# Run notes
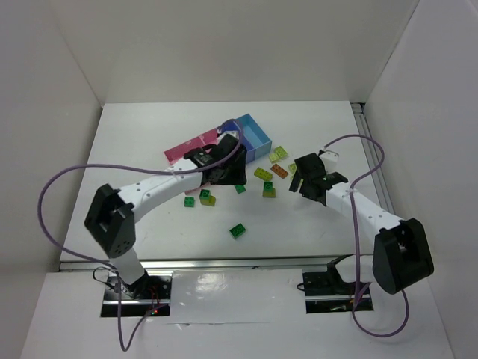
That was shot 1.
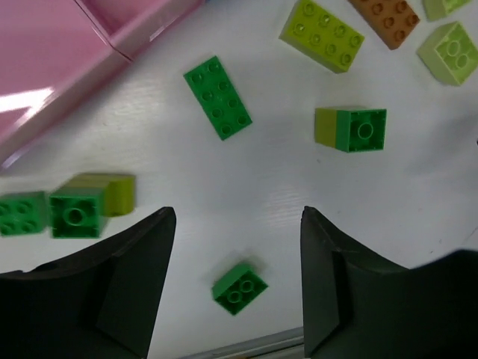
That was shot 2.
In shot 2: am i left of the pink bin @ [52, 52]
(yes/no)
no

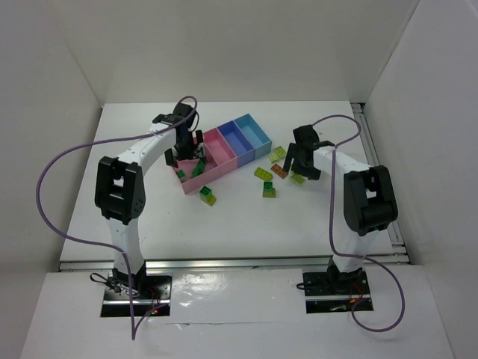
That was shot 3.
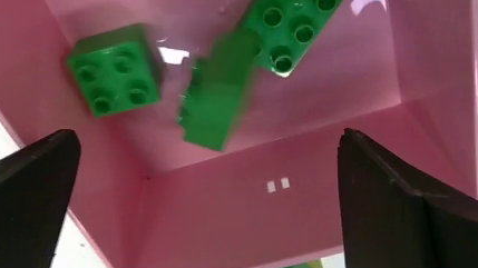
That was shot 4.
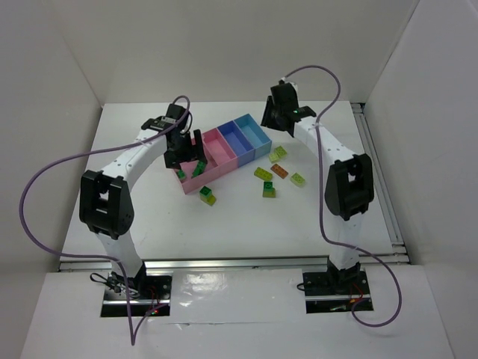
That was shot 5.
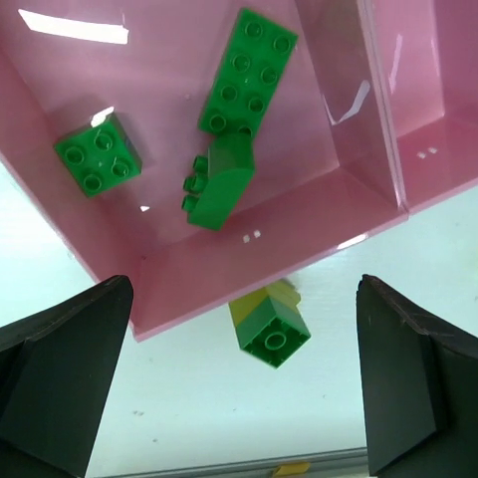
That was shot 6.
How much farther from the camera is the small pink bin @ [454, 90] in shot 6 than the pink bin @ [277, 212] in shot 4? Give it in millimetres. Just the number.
35

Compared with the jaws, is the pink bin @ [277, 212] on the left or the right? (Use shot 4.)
right

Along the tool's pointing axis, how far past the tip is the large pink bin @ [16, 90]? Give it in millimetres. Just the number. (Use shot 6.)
90

